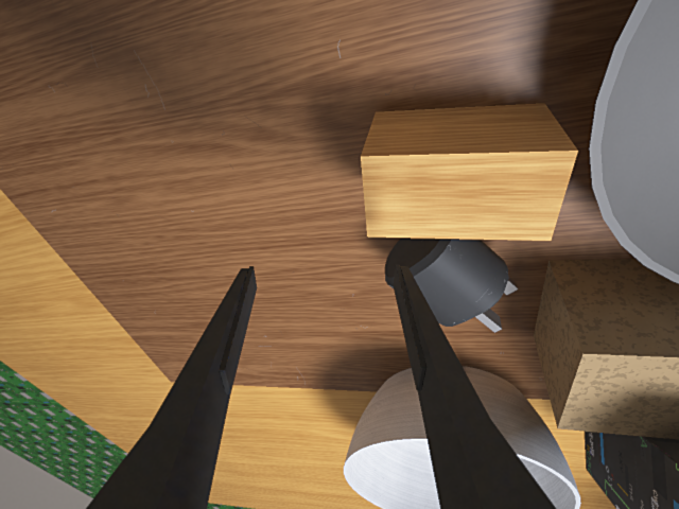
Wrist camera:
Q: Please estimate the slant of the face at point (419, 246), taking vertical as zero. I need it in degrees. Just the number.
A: 0
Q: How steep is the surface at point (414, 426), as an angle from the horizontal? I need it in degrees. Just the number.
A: 86
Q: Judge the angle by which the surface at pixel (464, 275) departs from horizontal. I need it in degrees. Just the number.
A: 29
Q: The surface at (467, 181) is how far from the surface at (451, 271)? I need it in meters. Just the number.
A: 0.05
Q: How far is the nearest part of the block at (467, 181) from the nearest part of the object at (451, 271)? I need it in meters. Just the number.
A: 0.01
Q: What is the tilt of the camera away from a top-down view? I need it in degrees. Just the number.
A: 41
